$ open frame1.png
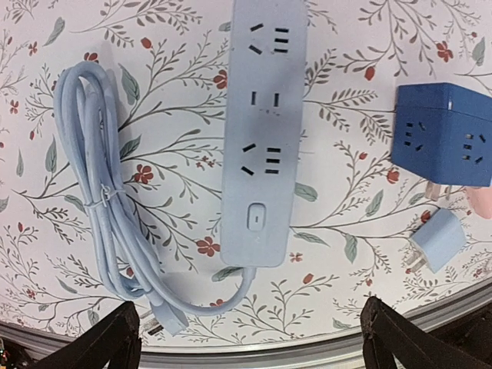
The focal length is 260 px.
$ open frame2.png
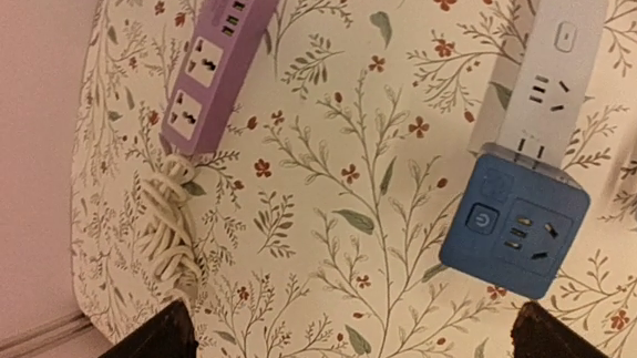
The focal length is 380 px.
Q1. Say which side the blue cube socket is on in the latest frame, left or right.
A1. right

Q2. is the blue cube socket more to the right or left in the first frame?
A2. right

